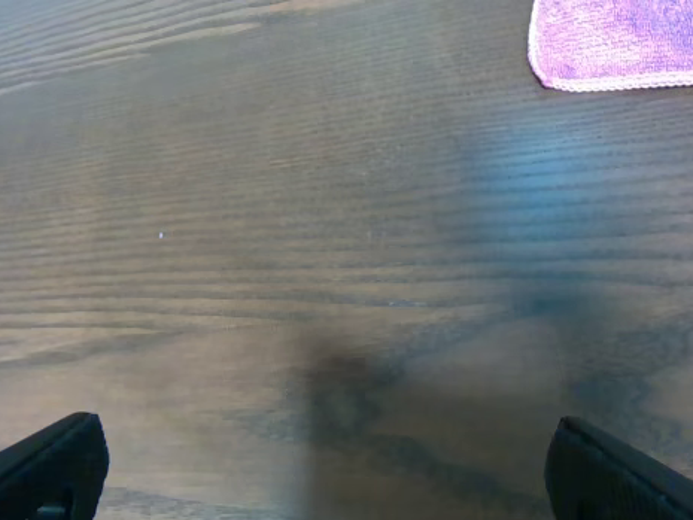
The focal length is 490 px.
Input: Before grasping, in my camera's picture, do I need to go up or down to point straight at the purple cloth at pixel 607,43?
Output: Head up to aim at the purple cloth at pixel 607,43.
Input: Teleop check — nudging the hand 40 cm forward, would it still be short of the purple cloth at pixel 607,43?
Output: nope
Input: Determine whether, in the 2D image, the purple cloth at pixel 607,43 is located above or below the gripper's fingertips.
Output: The purple cloth at pixel 607,43 appears above the gripper's fingertips in the 2D image.
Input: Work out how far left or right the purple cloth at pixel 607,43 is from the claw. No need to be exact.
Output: Looks like 12 cm to the right.
